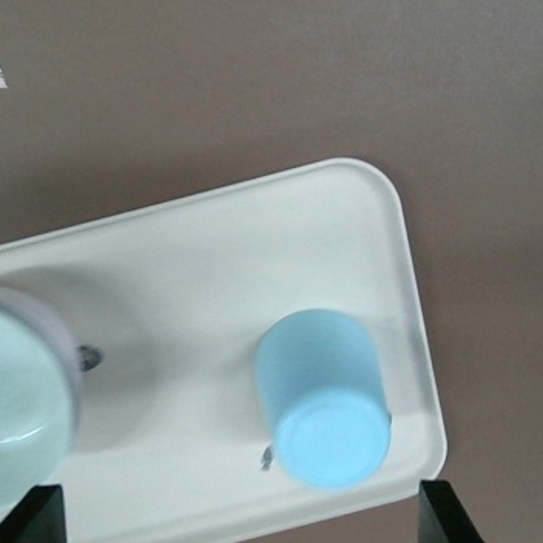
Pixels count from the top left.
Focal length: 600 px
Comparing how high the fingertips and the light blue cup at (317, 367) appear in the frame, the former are lower.
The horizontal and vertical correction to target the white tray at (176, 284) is 5.1 centimetres left and 3.6 centimetres up.
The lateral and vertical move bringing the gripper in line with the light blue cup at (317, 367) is 2.7 centimetres right and 0.1 centimetres up.
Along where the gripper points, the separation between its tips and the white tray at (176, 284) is 18.3 centimetres.
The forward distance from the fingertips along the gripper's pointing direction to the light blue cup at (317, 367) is 13.3 centimetres.
